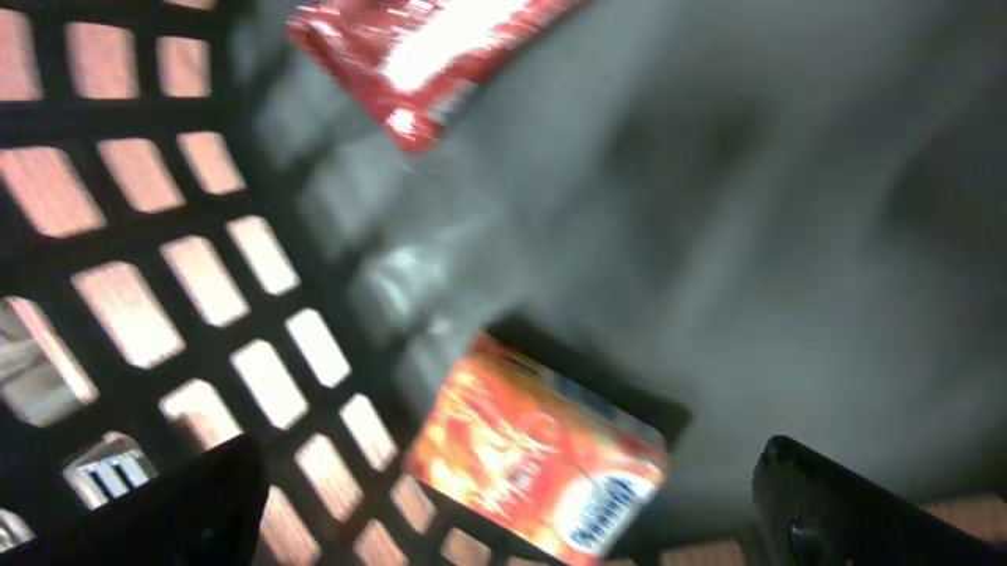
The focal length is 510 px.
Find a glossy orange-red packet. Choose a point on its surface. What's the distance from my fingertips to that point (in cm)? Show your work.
Where the fingertips would meet: pixel (502, 464), depth ≈ 9.5 cm
Glossy orange-red packet: pixel (535, 463), depth ≈ 15.9 cm
Forward = object depth - fingertip depth = 15.9 - 9.5 = 6.4 cm
Right of the fingertips ≈ 1.0 cm
Down from the fingertips ≈ 2.2 cm
Straight-line distance = √(forward² + right² + down²) = √(6.4² + 1.0² + 2.2²) = 6.8 cm
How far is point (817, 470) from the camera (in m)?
0.077
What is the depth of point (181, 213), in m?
0.138
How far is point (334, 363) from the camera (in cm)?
17.2
